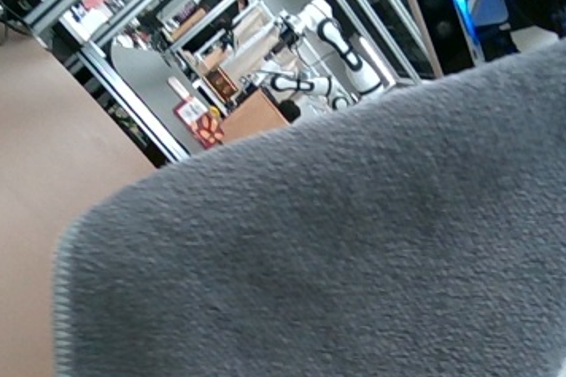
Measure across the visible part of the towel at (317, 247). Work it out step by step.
Physical size ~ 13.6 cm
Opposite edges: (162, 170), (558, 367)
Size in the image = sqrt((558 - 162)**2 + (367 - 170)**2) = 442 px
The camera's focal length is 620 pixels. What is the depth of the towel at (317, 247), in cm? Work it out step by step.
Depth = focal length * physical size / size in the image = 620 * 13.6 / 442 = 19.1 cm
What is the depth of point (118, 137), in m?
1.42
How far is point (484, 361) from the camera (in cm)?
19.3
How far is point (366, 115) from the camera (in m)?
0.19
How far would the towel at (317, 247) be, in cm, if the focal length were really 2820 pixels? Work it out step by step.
Depth = focal length * physical size / size in the image = 2820 * 13.6 / 442 = 86.8 cm
